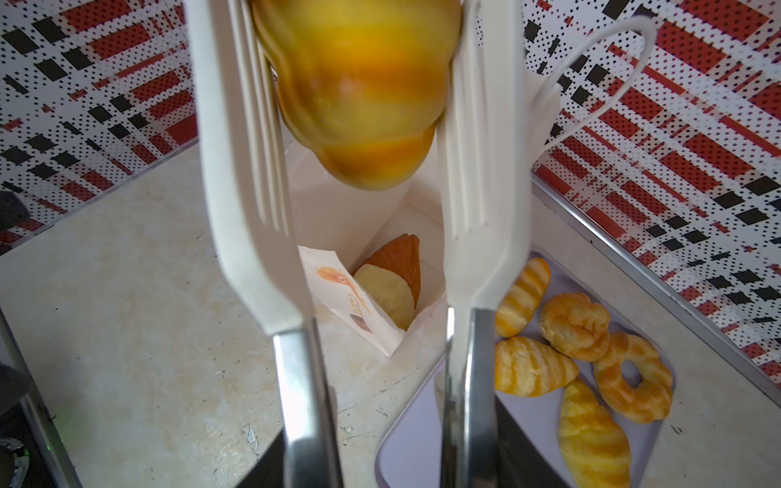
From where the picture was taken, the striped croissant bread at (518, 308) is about 378 mm away.
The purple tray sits 336 mm from the camera.
